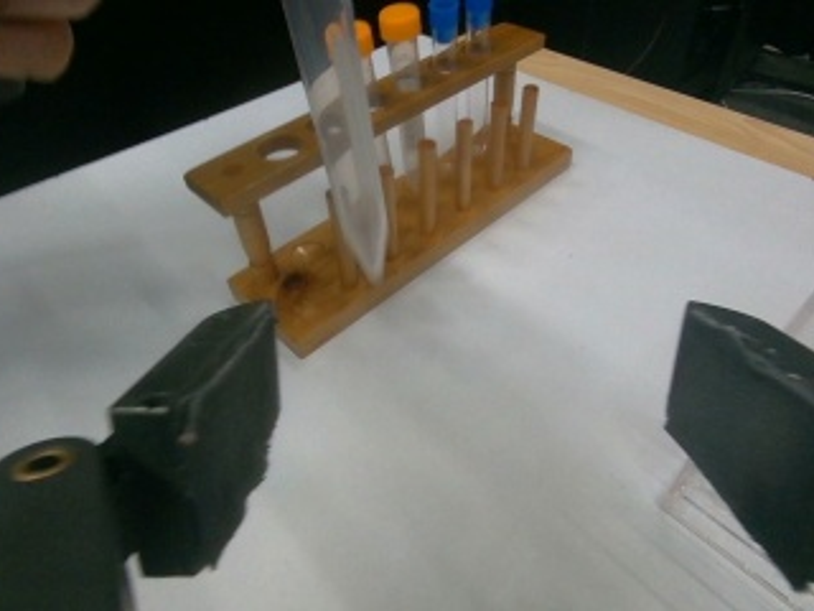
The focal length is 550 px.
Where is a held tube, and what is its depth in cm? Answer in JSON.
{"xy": [344, 141], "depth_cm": 15.3}
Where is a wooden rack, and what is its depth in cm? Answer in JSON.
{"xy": [415, 217], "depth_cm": 33.4}
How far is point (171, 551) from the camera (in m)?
0.070
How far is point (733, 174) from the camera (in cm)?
37.8
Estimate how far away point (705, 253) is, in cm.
32.5
